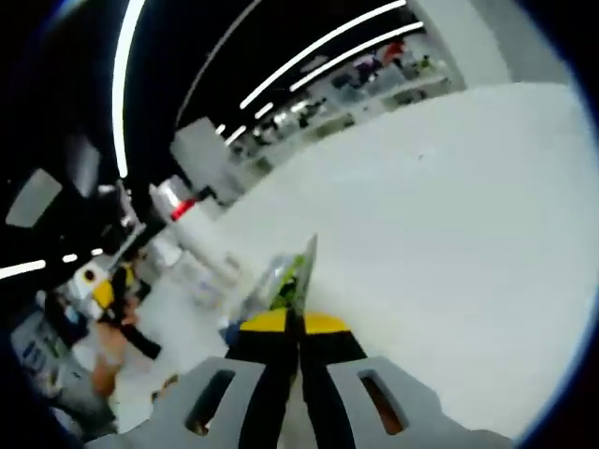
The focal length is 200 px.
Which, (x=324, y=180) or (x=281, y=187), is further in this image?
(x=281, y=187)

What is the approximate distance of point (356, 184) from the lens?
11.95 inches

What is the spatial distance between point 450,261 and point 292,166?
27.06 inches

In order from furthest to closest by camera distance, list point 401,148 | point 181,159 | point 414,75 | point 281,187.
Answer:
1. point 181,159
2. point 414,75
3. point 281,187
4. point 401,148

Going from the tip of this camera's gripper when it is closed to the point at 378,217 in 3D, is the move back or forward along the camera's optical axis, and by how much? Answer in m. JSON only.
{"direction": "forward", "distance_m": 0.080}

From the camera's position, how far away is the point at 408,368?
7.7 centimetres

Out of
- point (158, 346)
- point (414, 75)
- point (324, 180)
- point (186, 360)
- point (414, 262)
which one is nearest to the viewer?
point (414, 262)

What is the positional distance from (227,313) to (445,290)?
0.222 meters

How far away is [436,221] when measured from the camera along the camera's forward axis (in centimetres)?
15.1

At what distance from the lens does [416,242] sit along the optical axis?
0.148 meters

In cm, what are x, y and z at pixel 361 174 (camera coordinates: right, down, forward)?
(11.2, -8.6, 32.5)

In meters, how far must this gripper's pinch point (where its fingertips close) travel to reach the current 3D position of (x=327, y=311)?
0.028

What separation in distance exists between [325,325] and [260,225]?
1.057 ft

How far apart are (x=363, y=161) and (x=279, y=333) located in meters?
0.366

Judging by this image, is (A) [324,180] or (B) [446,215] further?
(A) [324,180]

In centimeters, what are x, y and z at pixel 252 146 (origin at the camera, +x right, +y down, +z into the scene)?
(-113.8, -198.2, 472.5)

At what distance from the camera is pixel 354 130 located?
0.708 metres

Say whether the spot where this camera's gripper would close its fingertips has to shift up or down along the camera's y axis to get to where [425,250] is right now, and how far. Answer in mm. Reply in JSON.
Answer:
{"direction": "up", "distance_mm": 34}

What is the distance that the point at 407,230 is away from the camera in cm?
16.6

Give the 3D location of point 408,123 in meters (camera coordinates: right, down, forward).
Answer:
(0.302, -0.273, 0.426)

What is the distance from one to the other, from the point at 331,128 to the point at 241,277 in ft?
8.427

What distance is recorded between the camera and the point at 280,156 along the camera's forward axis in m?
2.944

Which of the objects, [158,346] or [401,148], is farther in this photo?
[401,148]

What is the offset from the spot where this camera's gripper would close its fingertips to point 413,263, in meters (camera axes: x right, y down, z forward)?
(0.080, -0.024, 0.008)

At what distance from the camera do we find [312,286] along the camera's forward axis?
0.180 meters

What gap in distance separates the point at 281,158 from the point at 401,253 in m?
3.006

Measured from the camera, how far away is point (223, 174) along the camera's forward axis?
4.318m
